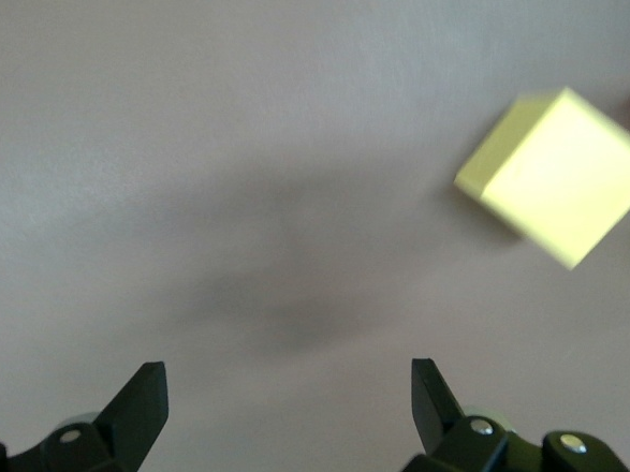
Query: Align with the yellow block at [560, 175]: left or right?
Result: right
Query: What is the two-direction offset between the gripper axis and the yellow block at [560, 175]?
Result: right: 0.127 meters, up: 0.075 meters
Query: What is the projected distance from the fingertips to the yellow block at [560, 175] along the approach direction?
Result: around 0.039 meters
